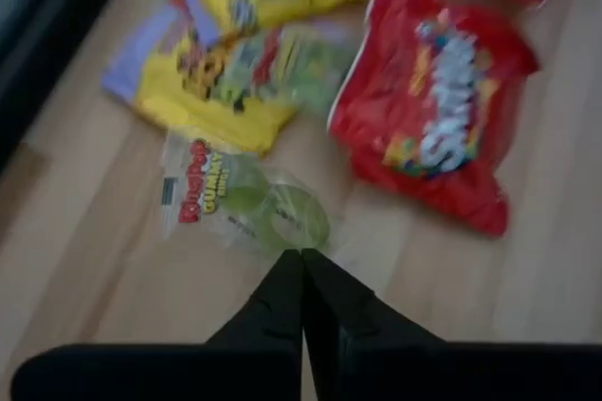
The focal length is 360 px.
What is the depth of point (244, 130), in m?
0.137
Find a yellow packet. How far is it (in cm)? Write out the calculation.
Location: (166, 74)
Edges: (178, 125), (235, 41)
Size in pixels = √((235 − 178)² + (125 − 41)²) = 102 px
Actual size ≈ 4.1 cm
Depth = focal length × actual size ÷ size in pixels = 360 × 4.1 ÷ 102 = 14.5 cm
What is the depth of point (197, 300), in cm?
12.9
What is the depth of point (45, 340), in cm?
13.0
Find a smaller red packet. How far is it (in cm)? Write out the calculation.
Location: (424, 111)
Edges: (353, 70), (513, 131)
Size in pixels = √((513 − 353)² + (131 − 70)²) = 171 px
Actual size ≈ 6.0 cm
Depth = focal length × actual size ÷ size in pixels = 360 × 6.0 ÷ 171 = 12.6 cm
